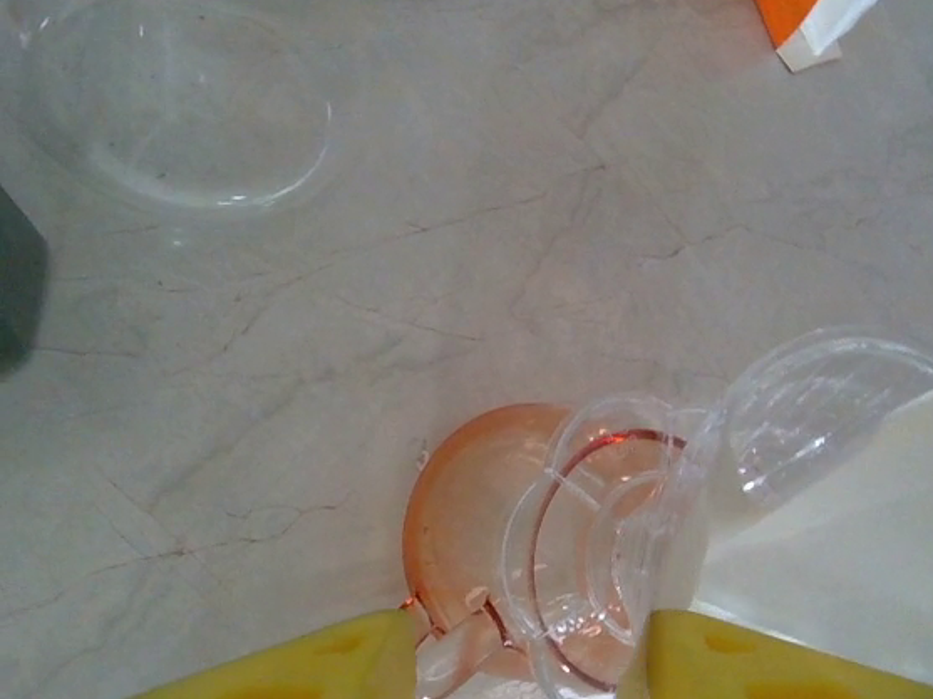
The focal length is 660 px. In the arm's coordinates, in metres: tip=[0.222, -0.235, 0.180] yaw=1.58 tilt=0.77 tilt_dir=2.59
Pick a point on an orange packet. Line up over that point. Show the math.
Orange packet: at (814, 19)
Where the gripper would land: (325, 567)
Gap right in the picture ≈ 0.232 m
Gap up in the picture ≈ 0.274 m
Picture right, in the arm's axes = (cos(yaw), sin(yaw)) = (cos(1.58), sin(1.58)) = (-0.009, 1.000)
Picture up, in the arm's axes = (-sin(yaw), cos(yaw)) = (-1.000, -0.009)
Move = gap right * picture right + gap up * picture up = 0.232 * (-0.009, 1.000) + 0.274 * (-1.000, -0.009) = (-0.276, 0.230) m
New position = tip + move = (0.222, -0.235) + (-0.276, 0.230) = (-0.054, -0.005) m
Length of the move = sqrt((-0.276)^2 + 0.230^2) = 0.359 m
Already lined up (within 0.02 m)? 0.359 >= 0.02, so no
